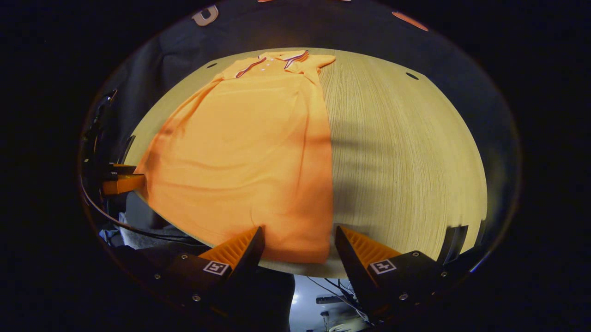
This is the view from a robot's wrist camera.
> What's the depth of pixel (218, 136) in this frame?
Maybe 18.7 cm.
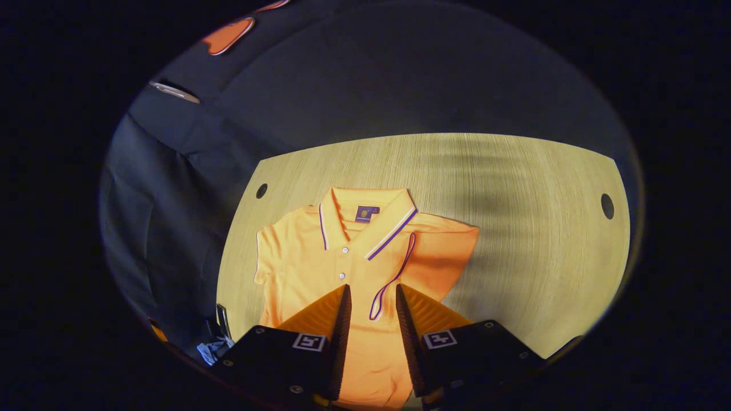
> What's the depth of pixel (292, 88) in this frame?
Maybe 22.3 cm.
